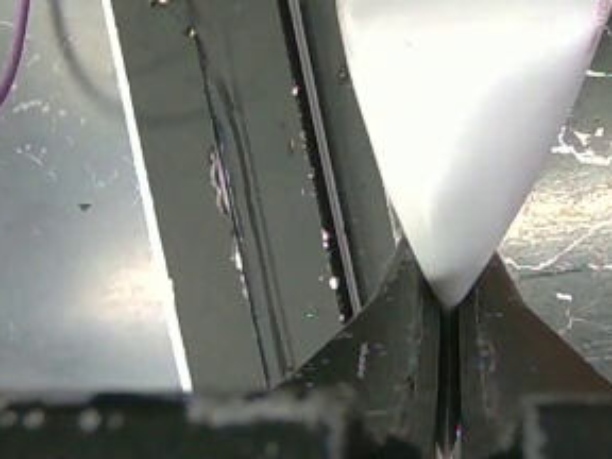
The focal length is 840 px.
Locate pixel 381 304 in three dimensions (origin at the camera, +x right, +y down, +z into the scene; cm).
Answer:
(1.0, 0.9, 10.7)

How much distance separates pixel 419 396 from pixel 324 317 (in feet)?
1.390

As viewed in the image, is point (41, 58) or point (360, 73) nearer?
point (360, 73)

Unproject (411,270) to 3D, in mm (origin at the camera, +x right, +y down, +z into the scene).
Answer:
(15, 6, 119)

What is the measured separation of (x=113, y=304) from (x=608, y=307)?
331 millimetres

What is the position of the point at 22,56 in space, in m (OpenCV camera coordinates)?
(-0.190, -0.119, 0.599)

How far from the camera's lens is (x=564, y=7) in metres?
0.085

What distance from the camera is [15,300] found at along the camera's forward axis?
641 millimetres

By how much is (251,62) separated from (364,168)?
0.308 ft

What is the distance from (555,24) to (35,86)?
555mm

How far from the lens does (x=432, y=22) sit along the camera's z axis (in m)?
0.089

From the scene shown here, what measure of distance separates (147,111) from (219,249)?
99 millimetres

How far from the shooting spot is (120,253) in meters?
0.580

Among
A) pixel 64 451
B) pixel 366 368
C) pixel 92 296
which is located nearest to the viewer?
pixel 64 451

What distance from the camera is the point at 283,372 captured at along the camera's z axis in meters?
0.525

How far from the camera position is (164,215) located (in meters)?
0.552

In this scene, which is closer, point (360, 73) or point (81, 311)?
point (360, 73)

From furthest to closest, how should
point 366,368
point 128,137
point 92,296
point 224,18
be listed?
1. point 92,296
2. point 128,137
3. point 224,18
4. point 366,368

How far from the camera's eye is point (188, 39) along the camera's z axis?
1.700 feet

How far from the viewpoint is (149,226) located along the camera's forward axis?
56.2 cm

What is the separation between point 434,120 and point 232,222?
17.07 inches

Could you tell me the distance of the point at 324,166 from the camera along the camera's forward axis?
1.602ft

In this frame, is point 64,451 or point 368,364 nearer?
point 64,451
